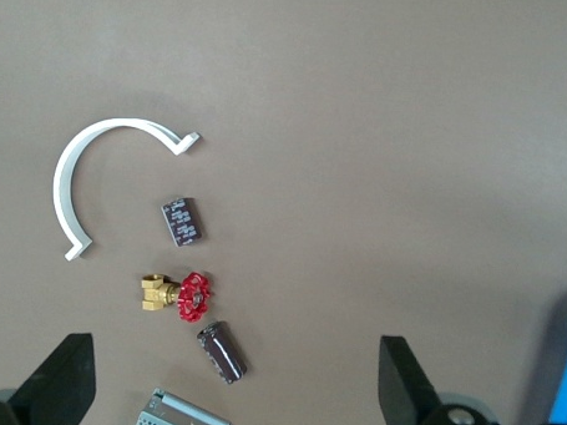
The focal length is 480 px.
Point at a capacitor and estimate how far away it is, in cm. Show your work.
Position in the image: (222, 352)
Endpoints: (208, 324), (236, 380)
Apparent size = sqrt((236 - 208)**2 + (380 - 324)**2) = 63 px
Real size ~ 6.7 cm
Depth = focal length * real size / apparent size = 480 * 6.7 / 63 = 51.0 cm
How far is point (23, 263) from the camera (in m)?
0.57
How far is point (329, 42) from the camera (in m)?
0.50
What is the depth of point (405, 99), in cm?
49.5
